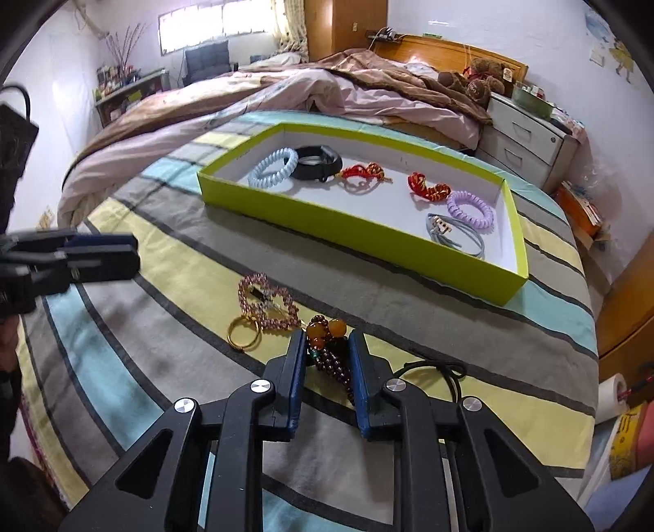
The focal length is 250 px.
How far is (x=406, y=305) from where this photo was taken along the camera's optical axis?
152mm

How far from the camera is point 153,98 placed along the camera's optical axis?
3.244 ft

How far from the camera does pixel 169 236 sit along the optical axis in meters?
0.190

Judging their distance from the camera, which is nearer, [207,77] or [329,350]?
[329,350]

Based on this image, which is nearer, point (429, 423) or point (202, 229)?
point (429, 423)

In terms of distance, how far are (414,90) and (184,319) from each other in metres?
1.160

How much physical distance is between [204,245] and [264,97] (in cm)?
59.0

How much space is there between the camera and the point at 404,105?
2.404ft

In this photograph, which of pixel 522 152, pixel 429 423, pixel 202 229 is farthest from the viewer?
pixel 522 152

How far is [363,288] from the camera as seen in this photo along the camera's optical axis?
160mm

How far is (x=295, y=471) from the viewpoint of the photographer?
9.3 cm

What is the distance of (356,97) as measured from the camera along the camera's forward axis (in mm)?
712

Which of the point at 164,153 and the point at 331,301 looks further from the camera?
the point at 164,153

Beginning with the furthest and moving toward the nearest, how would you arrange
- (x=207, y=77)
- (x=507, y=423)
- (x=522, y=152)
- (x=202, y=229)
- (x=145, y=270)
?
(x=207, y=77) > (x=522, y=152) > (x=202, y=229) > (x=145, y=270) > (x=507, y=423)

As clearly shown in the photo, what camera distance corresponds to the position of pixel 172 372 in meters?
0.121

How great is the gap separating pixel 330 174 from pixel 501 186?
0.185 metres

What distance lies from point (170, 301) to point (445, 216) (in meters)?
0.232

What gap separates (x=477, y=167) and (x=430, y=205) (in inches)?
3.19

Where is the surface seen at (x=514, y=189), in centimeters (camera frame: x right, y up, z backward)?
(25.5, 11.5, -25.3)

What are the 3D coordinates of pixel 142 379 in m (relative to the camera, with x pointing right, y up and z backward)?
(-0.113, -0.065, -0.116)

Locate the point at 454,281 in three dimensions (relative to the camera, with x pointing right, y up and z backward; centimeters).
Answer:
(8.8, -0.4, -15.4)

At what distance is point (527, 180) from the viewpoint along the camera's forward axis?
2.532ft

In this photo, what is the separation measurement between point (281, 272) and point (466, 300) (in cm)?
12.9
